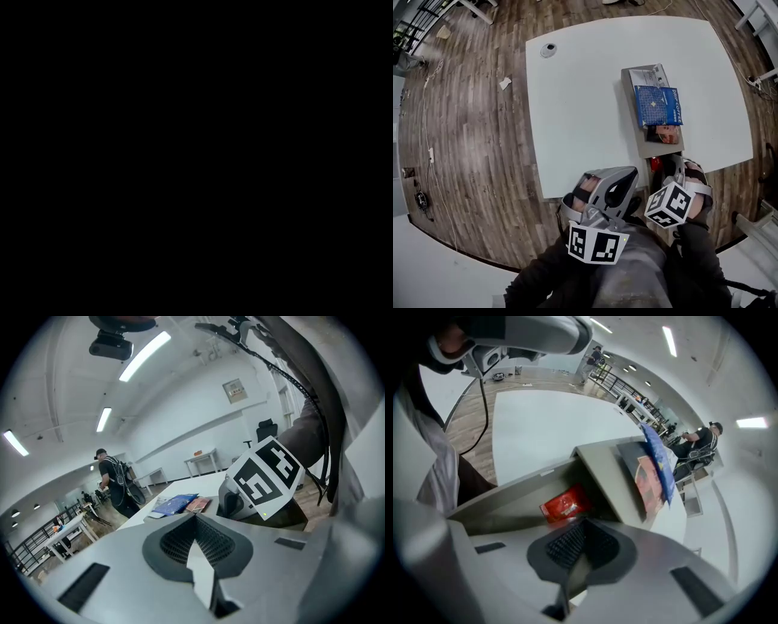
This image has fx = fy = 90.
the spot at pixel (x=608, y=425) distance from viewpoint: 281 mm
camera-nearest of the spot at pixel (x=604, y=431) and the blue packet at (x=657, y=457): the blue packet at (x=657, y=457)
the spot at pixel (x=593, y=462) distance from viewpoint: 80 mm
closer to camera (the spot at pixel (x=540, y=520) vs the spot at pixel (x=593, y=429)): the spot at pixel (x=540, y=520)
